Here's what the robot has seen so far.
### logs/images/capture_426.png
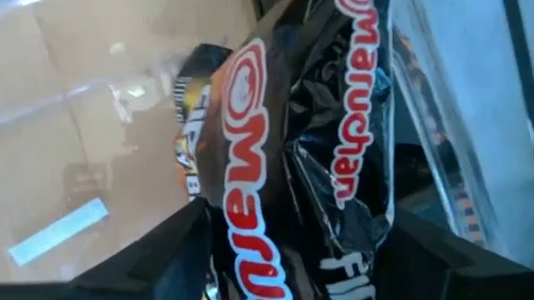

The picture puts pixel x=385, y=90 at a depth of 0.072 meters.
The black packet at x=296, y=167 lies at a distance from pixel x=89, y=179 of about 0.116 meters.
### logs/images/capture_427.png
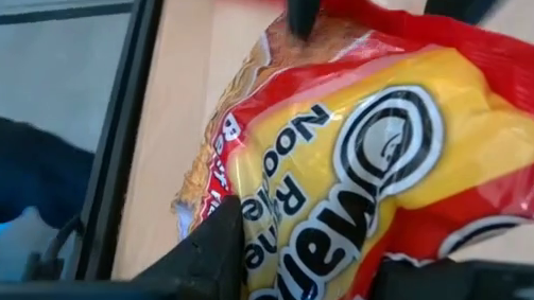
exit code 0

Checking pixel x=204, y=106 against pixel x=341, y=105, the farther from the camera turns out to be pixel x=204, y=106.
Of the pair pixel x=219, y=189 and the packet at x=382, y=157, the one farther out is pixel x=219, y=189.
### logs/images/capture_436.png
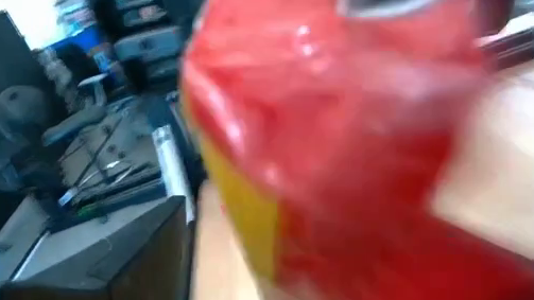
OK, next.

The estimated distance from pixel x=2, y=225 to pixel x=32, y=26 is 1.698 meters.
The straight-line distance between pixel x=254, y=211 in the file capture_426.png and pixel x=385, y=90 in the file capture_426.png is 0.037 meters.
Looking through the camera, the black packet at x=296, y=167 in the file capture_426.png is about 0.071 meters away.
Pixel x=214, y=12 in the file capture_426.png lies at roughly 0.164 meters from the camera.
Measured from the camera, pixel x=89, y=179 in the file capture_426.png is 0.148 meters away.
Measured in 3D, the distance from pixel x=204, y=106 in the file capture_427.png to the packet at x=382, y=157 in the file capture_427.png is 0.175 meters.
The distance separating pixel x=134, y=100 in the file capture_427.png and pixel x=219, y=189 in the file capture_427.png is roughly 0.160 meters.
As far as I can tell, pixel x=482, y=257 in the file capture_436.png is 0.067 meters from the camera.
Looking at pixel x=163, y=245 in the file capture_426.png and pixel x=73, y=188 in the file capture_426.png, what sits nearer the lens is pixel x=163, y=245 in the file capture_426.png.
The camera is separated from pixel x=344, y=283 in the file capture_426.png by 0.073 meters.
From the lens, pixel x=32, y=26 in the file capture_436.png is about 2.858 meters away.
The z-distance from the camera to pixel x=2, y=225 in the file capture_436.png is 2.492 meters.
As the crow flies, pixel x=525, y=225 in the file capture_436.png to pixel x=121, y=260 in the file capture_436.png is 0.342 meters.
